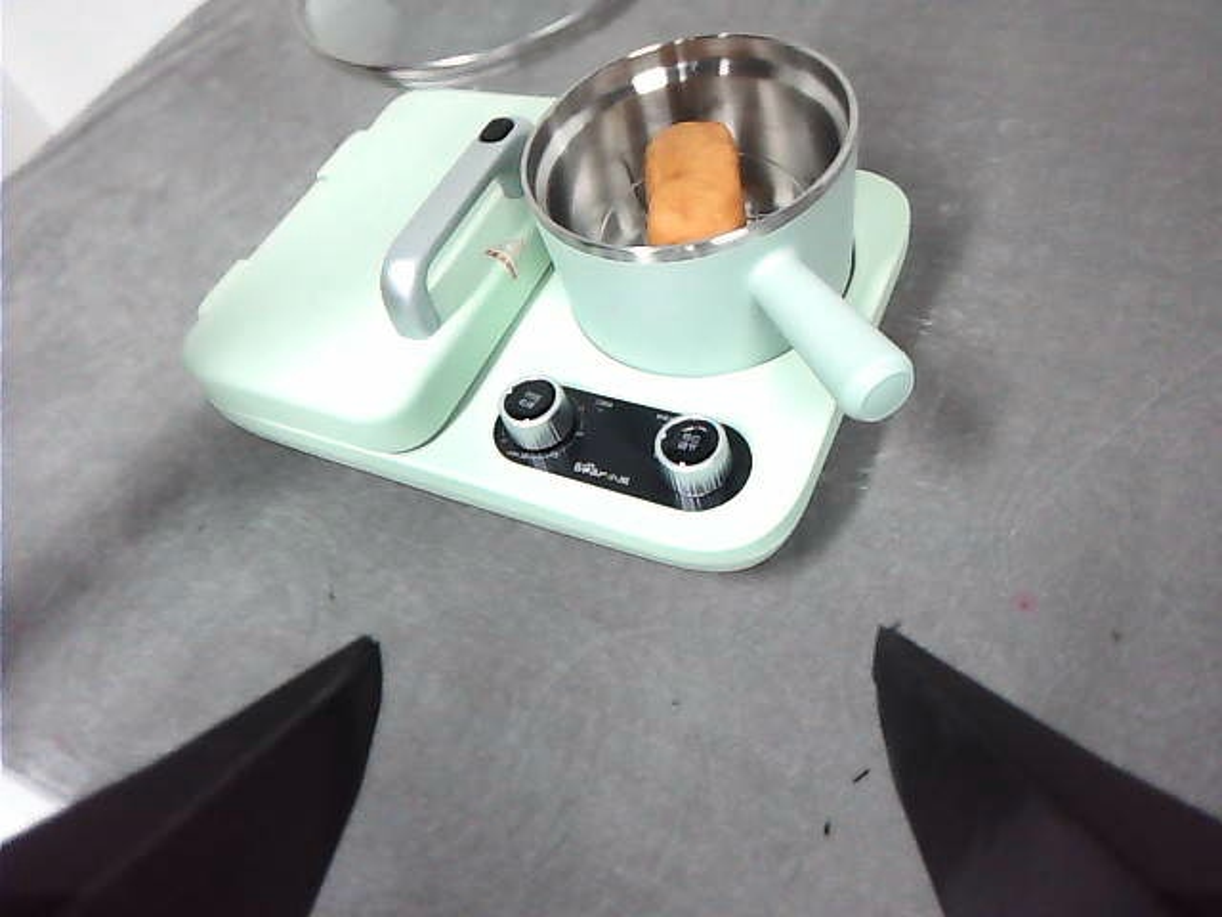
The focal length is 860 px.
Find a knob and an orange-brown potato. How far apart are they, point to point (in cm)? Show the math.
Knob: at (537, 409), depth ≈ 41.1 cm
Orange-brown potato: at (694, 186), depth ≈ 39.0 cm
Offset in the image plane ≈ 12.4 cm
Depth offset = 41.1 - 39.0 = 2.1 cm
Total distance = sqrt(offset in the image plane^2 + depth offset^2) = sqrt(12.4^2 + 2.1^2) = 12.6 cm
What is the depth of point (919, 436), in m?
0.444
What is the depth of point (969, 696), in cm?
10.0
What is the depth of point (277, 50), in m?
0.837
